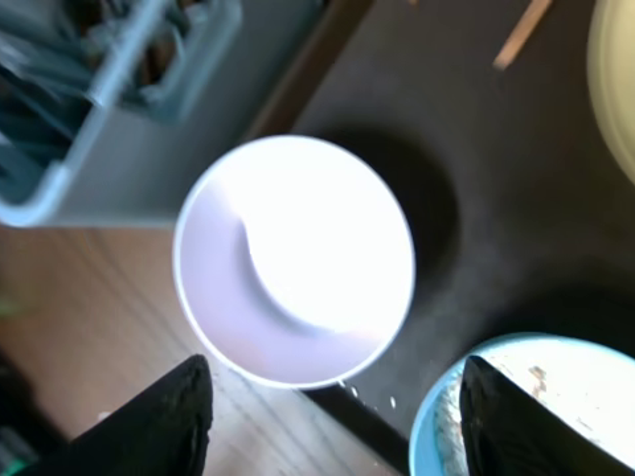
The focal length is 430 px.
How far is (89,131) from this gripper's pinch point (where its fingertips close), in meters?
0.142

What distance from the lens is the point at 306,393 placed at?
0.256 meters

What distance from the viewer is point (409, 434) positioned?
0.242 metres

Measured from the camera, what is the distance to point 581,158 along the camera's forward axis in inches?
8.15

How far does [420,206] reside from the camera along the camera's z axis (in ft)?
0.758

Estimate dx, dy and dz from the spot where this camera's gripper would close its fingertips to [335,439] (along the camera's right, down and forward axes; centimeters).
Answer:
(0.8, 8.7, 16.3)

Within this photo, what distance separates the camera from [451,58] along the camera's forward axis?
22.0 centimetres

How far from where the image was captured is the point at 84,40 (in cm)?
27.5

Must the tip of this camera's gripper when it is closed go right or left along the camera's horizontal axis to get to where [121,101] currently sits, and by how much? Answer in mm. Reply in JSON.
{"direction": "left", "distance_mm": 82}

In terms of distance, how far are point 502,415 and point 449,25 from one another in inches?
8.19

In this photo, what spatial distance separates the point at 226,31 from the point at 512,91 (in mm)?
143

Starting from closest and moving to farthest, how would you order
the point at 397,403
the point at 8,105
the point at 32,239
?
the point at 397,403 → the point at 8,105 → the point at 32,239

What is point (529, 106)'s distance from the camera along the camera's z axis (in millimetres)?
212

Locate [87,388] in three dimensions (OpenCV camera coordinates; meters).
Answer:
(-0.162, 0.106, 0.307)

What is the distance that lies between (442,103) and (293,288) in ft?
0.431

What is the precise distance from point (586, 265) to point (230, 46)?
0.205 metres

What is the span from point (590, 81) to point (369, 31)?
113 millimetres

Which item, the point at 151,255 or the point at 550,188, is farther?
the point at 151,255

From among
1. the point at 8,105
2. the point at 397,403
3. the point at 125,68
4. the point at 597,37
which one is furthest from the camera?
the point at 8,105

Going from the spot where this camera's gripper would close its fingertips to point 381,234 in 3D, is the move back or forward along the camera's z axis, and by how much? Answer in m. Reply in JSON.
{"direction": "forward", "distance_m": 0.113}

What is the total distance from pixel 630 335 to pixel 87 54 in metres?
0.349

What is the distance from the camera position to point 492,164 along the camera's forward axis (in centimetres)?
21.9

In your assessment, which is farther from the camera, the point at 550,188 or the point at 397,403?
the point at 397,403

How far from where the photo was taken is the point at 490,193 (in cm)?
22.0

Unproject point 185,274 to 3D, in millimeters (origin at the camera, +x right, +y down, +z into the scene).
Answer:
(-68, 19, 225)

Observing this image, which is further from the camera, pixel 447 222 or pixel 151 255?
pixel 151 255

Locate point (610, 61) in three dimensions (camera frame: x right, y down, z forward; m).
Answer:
(0.136, -0.082, 0.193)
